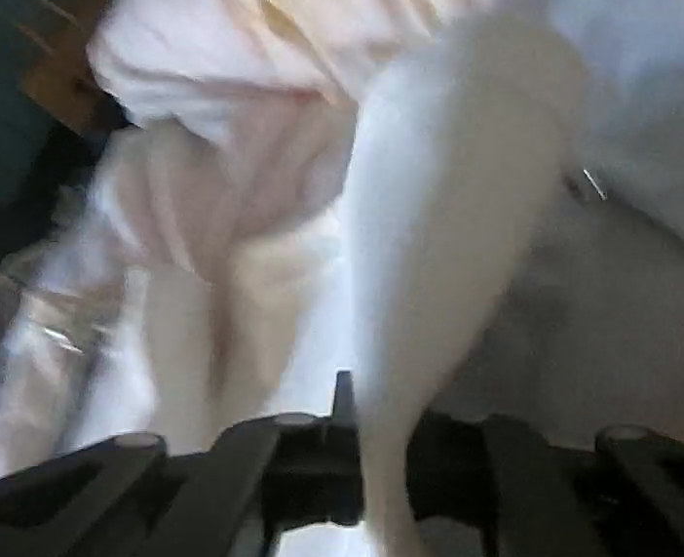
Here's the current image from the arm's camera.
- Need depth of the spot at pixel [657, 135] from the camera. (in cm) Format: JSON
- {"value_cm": 21.5}
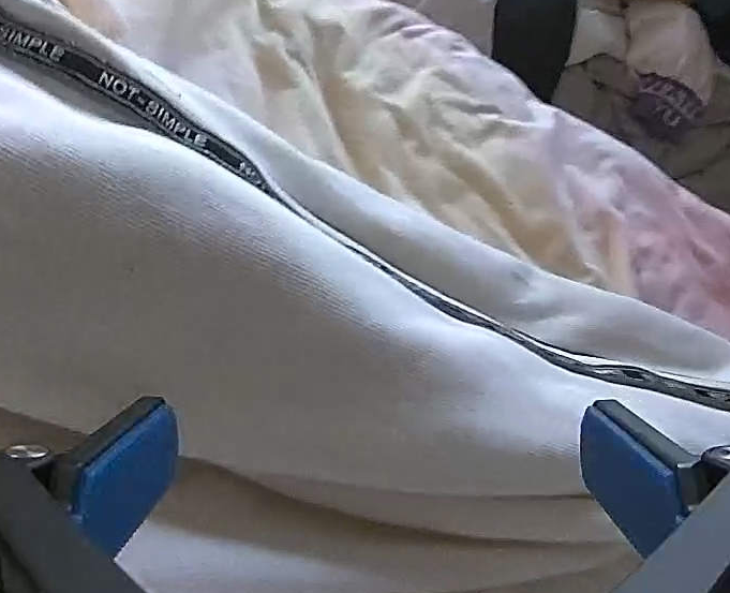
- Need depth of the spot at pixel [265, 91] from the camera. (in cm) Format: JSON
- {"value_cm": 37.8}
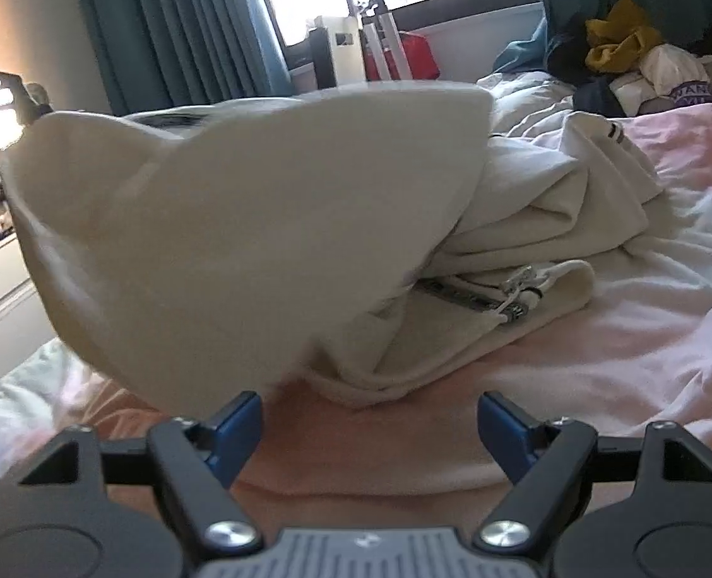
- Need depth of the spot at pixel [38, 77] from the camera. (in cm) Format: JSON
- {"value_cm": 144.4}
